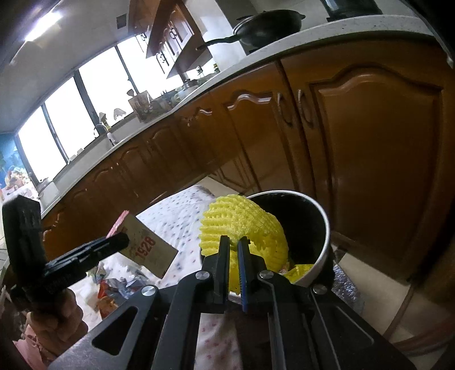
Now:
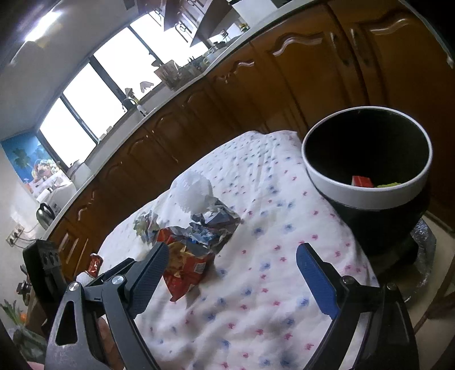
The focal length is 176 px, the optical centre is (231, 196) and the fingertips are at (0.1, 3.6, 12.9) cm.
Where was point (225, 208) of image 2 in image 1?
[141, 277]
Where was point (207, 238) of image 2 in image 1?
[129, 295]
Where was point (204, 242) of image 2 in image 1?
[127, 298]
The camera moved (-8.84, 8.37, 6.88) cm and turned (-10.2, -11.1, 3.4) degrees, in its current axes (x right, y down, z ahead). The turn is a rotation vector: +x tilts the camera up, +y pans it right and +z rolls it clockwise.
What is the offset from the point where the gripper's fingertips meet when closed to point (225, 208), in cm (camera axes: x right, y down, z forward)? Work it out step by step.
Same point in image 1: (141, 277)
Lens distortion: too large to triangulate
Estimated depth ≈ 23.4 cm
Right of the camera = (x − centre x) × depth / focal length = (225 − 231) × 23.4 / 176 = -0.8 cm
Down from the camera = (y − centre y) × depth / focal length = (208 − 196) × 23.4 / 176 = 1.6 cm
Offset = (right, down, depth) − fingertips = (-0.8, 1.6, 23.4) − (0.1, 3.6, 12.9) = (-0.9, -2.0, 10.5) cm
Would the fingertips close on that exact spot? no
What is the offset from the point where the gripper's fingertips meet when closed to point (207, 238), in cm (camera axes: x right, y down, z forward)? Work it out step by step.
Same point in image 1: (129, 295)
Lens distortion: too large to triangulate
Estimated depth ≈ 22.6 cm
Right of the camera ≈ -3.1 cm
Down from the camera ≈ 5.6 cm
Offset = (right, down, depth) − fingertips = (-3.1, 5.6, 22.6) − (0.1, 3.6, 12.9) = (-3.2, 2.0, 9.7) cm
Would the fingertips close on that exact spot? no
